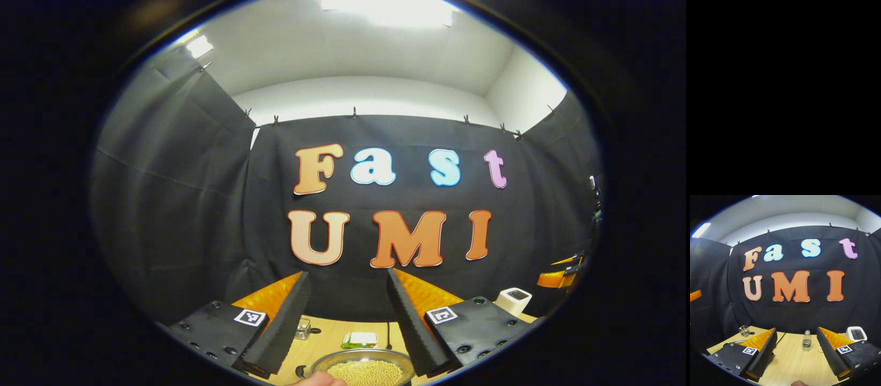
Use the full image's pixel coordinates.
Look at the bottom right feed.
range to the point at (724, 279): 86.5 centimeters
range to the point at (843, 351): 4.7 centimeters
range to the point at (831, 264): 52.6 centimeters
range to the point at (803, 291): 61.3 centimeters
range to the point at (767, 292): 70.7 centimeters
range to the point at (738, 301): 82.6 centimeters
